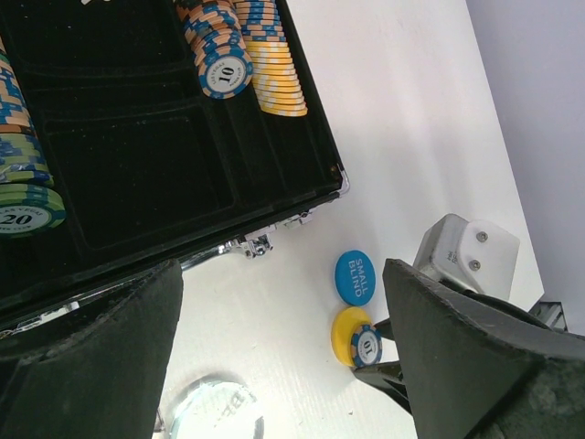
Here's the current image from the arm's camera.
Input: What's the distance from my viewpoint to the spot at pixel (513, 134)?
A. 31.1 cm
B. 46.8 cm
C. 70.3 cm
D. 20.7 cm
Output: C
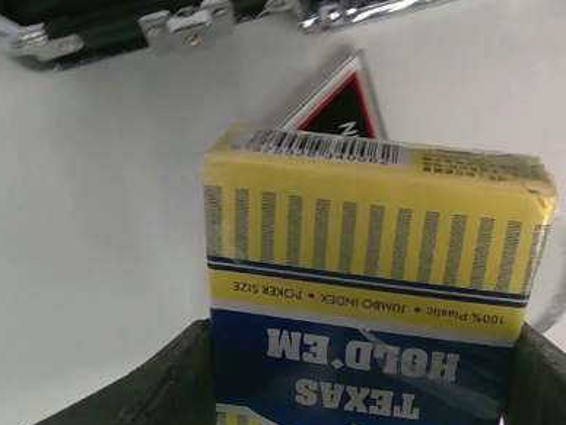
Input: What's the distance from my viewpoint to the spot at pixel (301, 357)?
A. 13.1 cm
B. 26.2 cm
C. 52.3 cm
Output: A
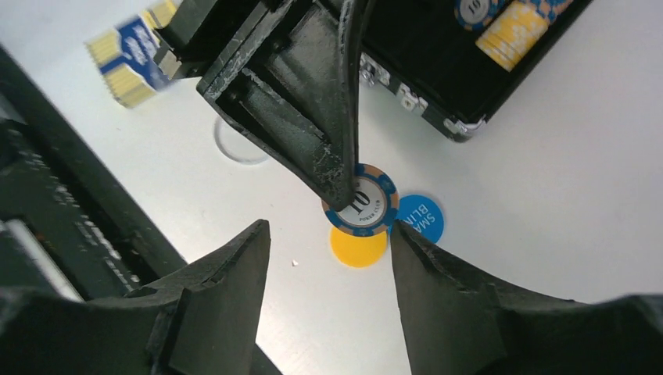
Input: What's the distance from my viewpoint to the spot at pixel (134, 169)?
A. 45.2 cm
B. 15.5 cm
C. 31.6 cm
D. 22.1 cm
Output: C
